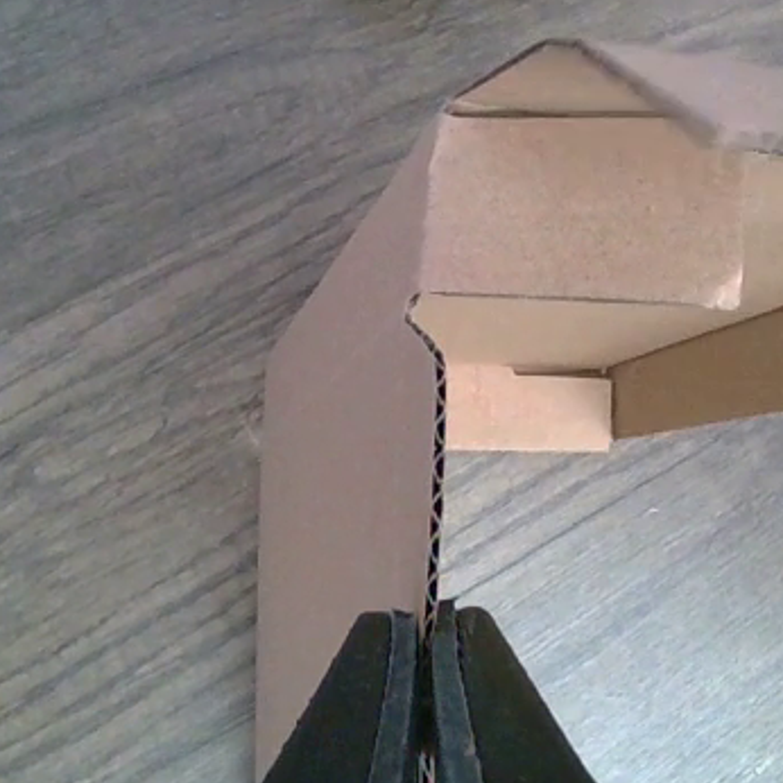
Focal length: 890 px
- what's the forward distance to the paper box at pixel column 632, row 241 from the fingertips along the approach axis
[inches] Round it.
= 1
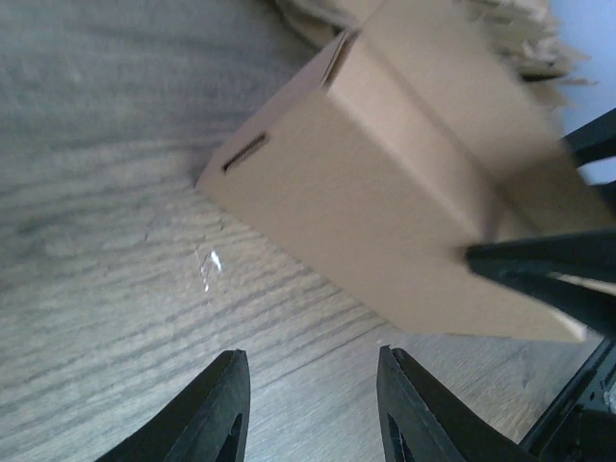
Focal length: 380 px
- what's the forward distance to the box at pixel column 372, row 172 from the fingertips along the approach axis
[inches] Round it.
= 3
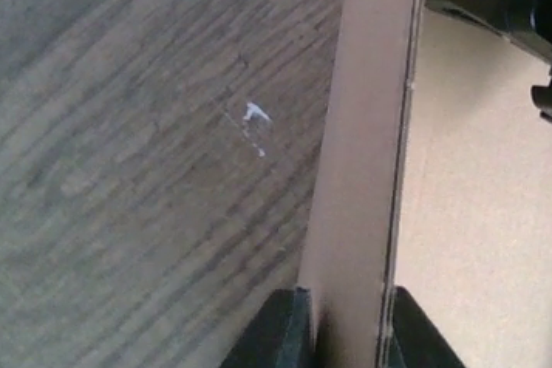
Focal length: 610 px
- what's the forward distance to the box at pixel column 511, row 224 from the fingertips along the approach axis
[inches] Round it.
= 6
